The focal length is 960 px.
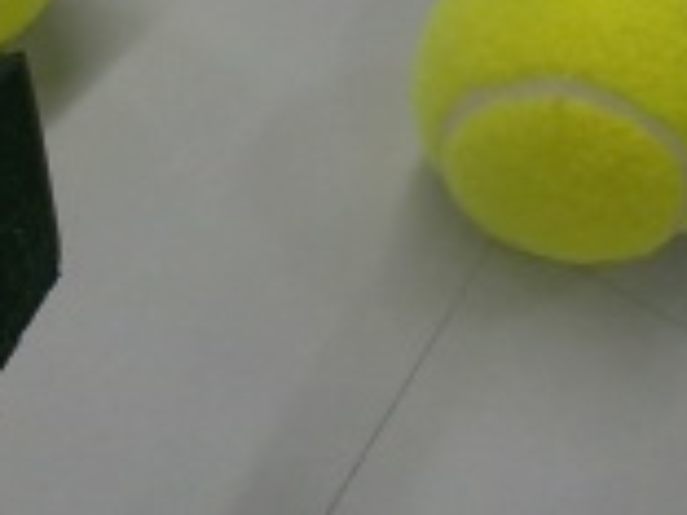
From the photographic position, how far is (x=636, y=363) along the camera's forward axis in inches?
7.48

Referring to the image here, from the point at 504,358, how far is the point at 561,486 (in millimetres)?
27

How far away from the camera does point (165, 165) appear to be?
20.4cm

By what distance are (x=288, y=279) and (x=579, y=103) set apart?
0.229 feet

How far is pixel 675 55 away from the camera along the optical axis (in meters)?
0.151

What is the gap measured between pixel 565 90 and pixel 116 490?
0.331ft

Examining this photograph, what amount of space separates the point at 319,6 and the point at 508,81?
91mm

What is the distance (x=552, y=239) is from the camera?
6.71 inches

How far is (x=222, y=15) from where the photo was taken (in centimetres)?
23.0

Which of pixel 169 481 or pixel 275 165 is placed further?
pixel 275 165

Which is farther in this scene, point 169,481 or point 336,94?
point 336,94

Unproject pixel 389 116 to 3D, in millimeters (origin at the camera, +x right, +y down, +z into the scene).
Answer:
(11, -33, 218)

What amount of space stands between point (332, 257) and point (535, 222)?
4.6cm

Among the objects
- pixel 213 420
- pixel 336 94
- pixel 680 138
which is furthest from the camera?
pixel 336 94

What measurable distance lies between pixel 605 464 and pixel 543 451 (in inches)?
0.47

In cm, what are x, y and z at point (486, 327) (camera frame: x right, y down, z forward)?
(2.9, 1.4, 19.1)

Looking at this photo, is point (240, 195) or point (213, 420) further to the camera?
point (240, 195)

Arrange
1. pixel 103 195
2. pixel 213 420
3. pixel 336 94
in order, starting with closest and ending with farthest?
pixel 213 420 → pixel 103 195 → pixel 336 94

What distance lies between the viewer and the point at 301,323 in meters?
0.188

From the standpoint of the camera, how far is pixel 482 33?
16.0 centimetres

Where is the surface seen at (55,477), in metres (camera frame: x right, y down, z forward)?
(-0.048, 0.037, 0.168)

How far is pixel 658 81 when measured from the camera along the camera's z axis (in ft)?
0.495

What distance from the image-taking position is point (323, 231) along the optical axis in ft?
0.656
